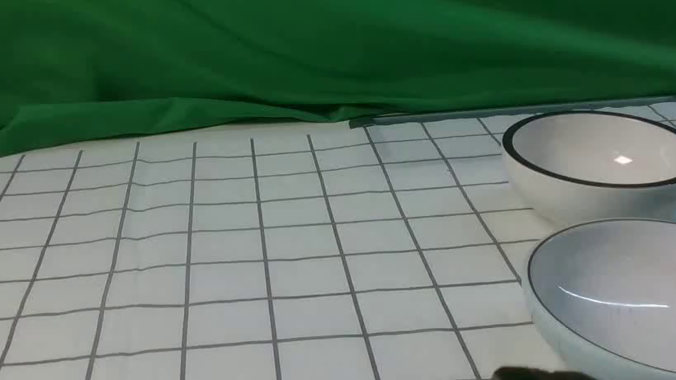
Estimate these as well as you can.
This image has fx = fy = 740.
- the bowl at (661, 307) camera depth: 40.9 centimeters
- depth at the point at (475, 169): 55.8 centimeters
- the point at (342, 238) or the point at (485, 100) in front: the point at (342, 238)
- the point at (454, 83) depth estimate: 65.9 centimeters
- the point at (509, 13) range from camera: 65.3 centimeters
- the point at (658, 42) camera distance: 67.9 centimeters
